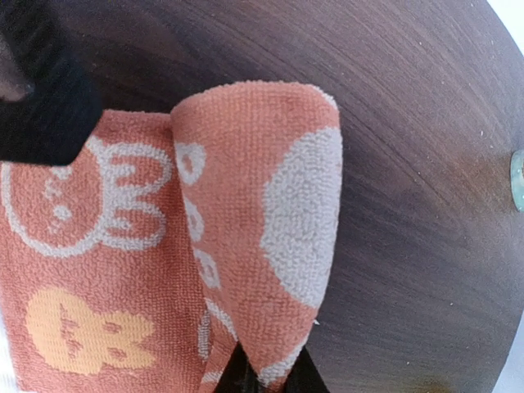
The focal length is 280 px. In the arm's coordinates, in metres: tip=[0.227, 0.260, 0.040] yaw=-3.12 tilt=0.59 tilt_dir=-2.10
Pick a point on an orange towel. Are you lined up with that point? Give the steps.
Orange towel: pixel (181, 243)
Going straight down, the gripper lands at: (247, 315)
Error right in the picture ≈ -0.029 m
Error up in the picture ≈ 0.038 m
Picture right, in the arm's axes = (cos(yaw), sin(yaw)) = (cos(-3.12), sin(-3.12)) = (-1.000, -0.022)
Picture up, in the arm's axes = (-sin(yaw), cos(yaw)) = (0.022, -1.000)
Move = error right × picture right + error up × picture up = -0.029 × (-1.000, -0.022) + 0.038 × (0.022, -1.000) = (0.030, -0.037) m
Target = tip + move = (0.227, 0.260) + (0.030, -0.037) = (0.257, 0.223) m
Length of the move = √(0.030² + (-0.037)²) = 0.048 m
Lined up (within 0.02 m)? 0.048 ≥ 0.02, so no
